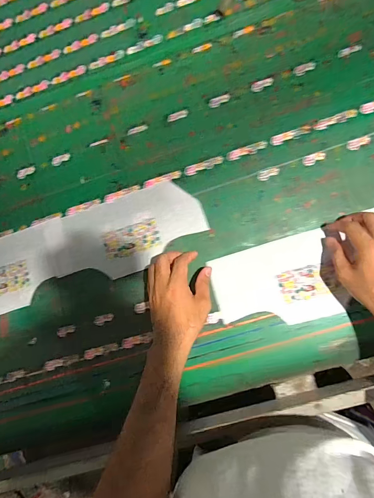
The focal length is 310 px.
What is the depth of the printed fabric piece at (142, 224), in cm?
53.0
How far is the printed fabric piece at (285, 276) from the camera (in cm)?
49.7
